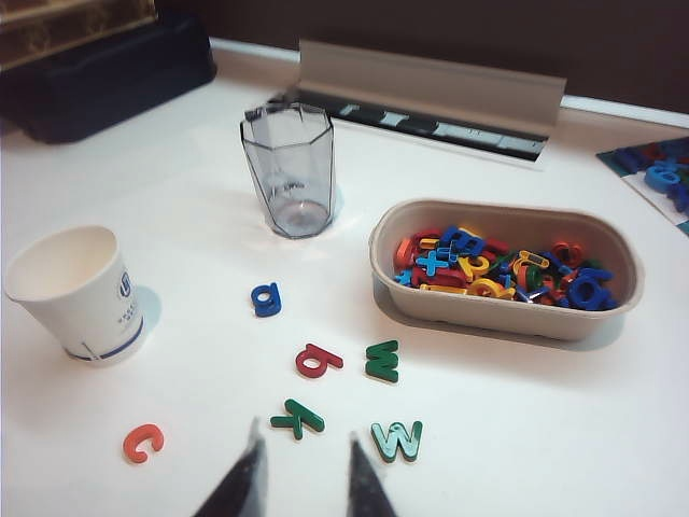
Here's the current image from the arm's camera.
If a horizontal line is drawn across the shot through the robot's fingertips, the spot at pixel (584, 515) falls below it.
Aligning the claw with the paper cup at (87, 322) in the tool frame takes 17.1 cm left and 12.8 cm down.
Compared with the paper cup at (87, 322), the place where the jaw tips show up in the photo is lower.
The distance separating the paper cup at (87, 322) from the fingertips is 28.7 cm.
